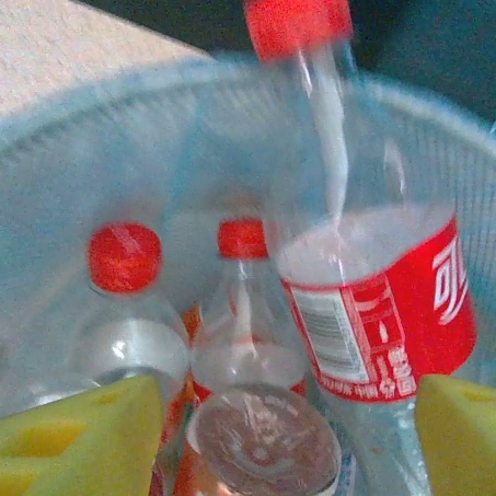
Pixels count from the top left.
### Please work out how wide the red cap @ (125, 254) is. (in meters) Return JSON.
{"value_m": 0.030}

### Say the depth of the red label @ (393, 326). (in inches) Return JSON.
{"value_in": 5.1}

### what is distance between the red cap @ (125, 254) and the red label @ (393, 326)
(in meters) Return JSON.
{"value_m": 0.112}

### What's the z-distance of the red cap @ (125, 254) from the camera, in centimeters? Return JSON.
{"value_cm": 17.9}

